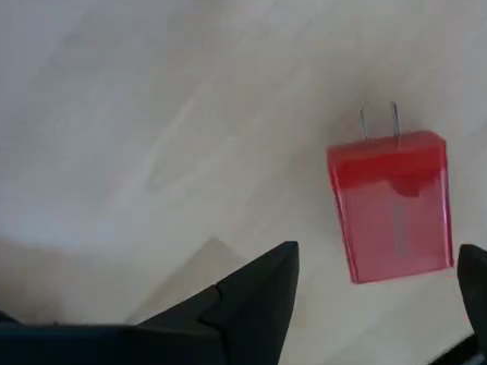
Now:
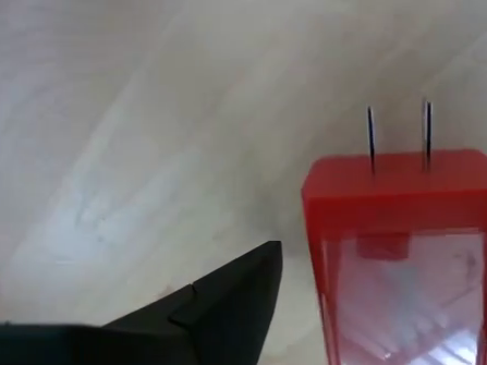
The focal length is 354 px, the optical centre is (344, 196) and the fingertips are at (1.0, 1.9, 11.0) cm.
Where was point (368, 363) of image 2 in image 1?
[377, 272]
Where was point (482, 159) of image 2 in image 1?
[428, 137]
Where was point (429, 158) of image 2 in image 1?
[398, 138]
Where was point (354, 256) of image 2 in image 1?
[359, 198]
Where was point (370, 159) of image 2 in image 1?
[362, 139]
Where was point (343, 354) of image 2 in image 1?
[360, 268]
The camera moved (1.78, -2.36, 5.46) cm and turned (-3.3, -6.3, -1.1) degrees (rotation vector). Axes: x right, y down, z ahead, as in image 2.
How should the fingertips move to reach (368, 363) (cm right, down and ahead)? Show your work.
Same point in image 1: (377, 272)
Lens distortion: small
Without the rotation = (377, 272) rotated by (3.3, 6.3, 1.1) degrees = (415, 253)
Disparity in y = 253 - 363 = -110 px
Pixels from centre = 253 - 196 = 57 px
Depth = (focal length * move down - pixels from centre * move ahead) / disparity = (354 * (-2.36) - 57 * 5.46) / (-110) = (-835.44 - 311.22) / (-110) = -1146.66 / (-110) = 10.4 cm
Right of the camera = (x - centre x) * depth / focal length = (368 - 344) * 10.4 / 354 = 0.7 cm
Down from the camera = (y - centre y) * depth / focal length = (363 - 196) * 10.4 / 354 = 4.9 cm
From the fingertips = (right, down, depth) - fingertips = (0.7, 4.9, 10.4) - (1.0, 1.9, 11.0) = (-0.3, 3.0, -0.6) cm
Between the fingers? no
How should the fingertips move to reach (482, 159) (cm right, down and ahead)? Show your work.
Same point in image 1: (428, 137)
Lens distortion: small
Without the rotation = (428, 137) rotated by (3.3, 6.3, 1.1) degrees = (473, 116)
Disparity in y = 116 - 159 = -43 px
Pixels from centre = 116 - 196 = -80 px
Depth = (focal length * move down - pixels from centre * move ahead) / disparity = (354 * (-2.36) - (-80) * 5.46) / (-43) = (-835.44 - (-436.8)) / (-43) = -398.64 / (-43) = 9.3 cm
Right of the camera = (x - centre x) * depth / focal length = (482 - 344) * 9.3 / 354 = 3.6 cm
Down from the camera = (y - centre y) * depth / focal length = (159 - 196) * 9.3 / 354 = -1.0 cm
From the fingertips = (right, down, depth) - fingertips = (3.6, -1.0, 9.3) - (1.0, 1.9, 11.0) = (2.6, -2.9, -1.7) cm
Between the fingers? no
